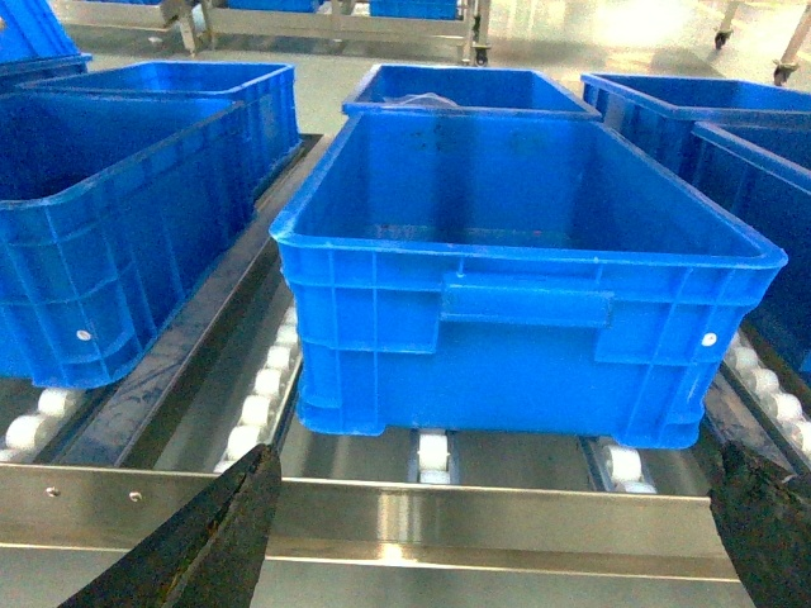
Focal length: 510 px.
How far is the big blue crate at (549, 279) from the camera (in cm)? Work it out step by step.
Actual size ≈ 31.7 cm
Edges: (282, 268), (765, 289)
Apparent size = √((765 - 282)² + (289 - 268)²) = 483 px
Distance = focal length · actual size / apparent size = 510 · 31.7 / 483 = 33.5 cm
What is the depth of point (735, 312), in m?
0.34
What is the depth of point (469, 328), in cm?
34.0
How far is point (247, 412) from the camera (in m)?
0.41
